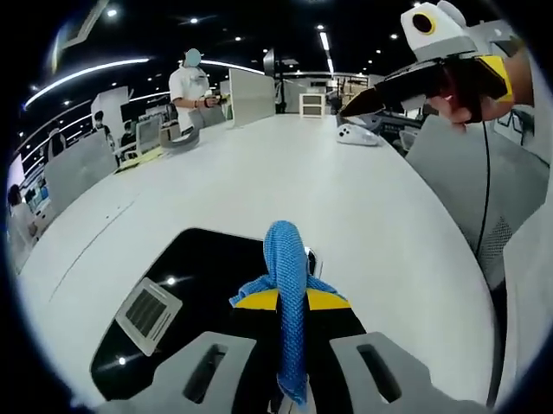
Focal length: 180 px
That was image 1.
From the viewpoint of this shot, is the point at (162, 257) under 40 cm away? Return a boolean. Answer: true
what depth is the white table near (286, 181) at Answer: approx. 30.8 cm
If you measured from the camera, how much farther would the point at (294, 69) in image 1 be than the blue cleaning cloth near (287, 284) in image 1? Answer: approx. 480.8 cm
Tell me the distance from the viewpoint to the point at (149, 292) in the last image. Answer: approx. 12.8 cm
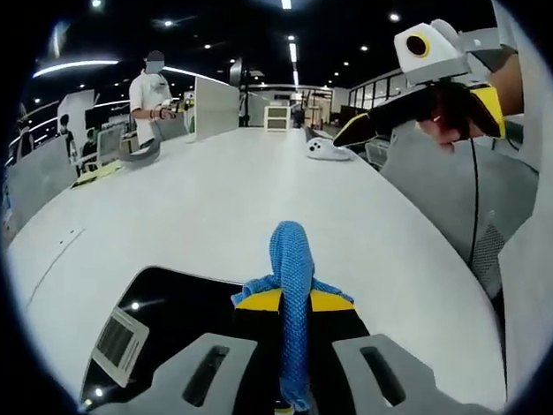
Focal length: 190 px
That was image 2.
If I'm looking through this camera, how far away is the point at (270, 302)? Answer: approx. 8.6 cm
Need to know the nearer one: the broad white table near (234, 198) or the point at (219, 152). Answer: the broad white table near (234, 198)
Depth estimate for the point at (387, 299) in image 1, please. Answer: approx. 11.5 cm
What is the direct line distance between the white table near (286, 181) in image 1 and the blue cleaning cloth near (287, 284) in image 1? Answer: approx. 22.7 cm
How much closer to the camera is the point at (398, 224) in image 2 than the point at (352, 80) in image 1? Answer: 451.1 cm
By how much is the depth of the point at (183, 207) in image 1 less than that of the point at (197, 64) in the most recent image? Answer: 359.1 cm
